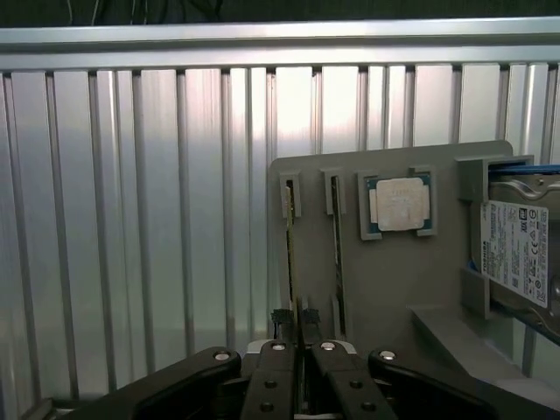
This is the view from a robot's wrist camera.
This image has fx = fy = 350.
What is the direct line distance between the hard drive at <517, 253> and the holder at <393, 281>?
Answer: 10.1 cm
Estimate how far point <227, 241> lies from the square silver processor chip at <399, 206> in the physical scene.
Answer: 15.4 cm
Nearer to camera: the hard drive at <517, 253>, or the square silver processor chip at <399, 206>?
Answer: The hard drive
What's the distance from my viewpoint to point <75, 94>?
Answer: 31.0 cm
I'm checking: the holder at <393, 281> further than 20 cm from the camera?
Answer: Yes
distance from camera to point <259, 306>?
Answer: 32.2 cm
Say the depth of point <387, 378>.
Answer: 9.7 cm
